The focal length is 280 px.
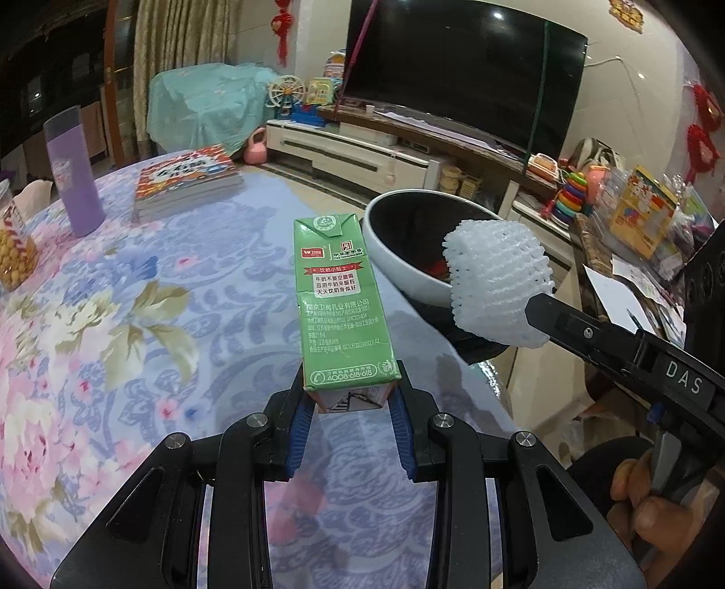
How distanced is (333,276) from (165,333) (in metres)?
0.156

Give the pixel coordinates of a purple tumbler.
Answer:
(75,172)

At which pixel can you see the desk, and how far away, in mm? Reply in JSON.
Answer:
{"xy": [136, 317], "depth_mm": 184}

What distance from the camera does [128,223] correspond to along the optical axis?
285 mm

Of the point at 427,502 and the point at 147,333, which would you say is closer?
the point at 427,502

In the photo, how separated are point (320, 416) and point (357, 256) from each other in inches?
3.99

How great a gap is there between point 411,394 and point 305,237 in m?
0.079

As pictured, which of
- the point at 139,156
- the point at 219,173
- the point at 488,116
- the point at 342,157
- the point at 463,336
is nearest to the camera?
the point at 463,336

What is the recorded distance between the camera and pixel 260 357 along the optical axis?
0.182m

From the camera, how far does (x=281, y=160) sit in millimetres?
1671

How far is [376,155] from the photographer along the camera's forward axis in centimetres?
121.0

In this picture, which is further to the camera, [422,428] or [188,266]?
[188,266]

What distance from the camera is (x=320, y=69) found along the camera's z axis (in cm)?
141.0

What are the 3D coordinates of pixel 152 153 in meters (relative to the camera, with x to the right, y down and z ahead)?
(-1.670, -1.230, 1.696)

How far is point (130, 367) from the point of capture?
0.508ft

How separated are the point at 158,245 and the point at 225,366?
7.40 inches

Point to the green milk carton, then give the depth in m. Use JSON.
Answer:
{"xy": [340, 308], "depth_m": 0.100}

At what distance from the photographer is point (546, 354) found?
611mm

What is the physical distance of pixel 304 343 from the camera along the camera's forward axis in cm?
9.2

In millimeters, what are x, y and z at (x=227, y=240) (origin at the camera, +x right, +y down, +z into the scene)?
(-126, -60, 267)

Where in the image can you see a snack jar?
(14, 254)
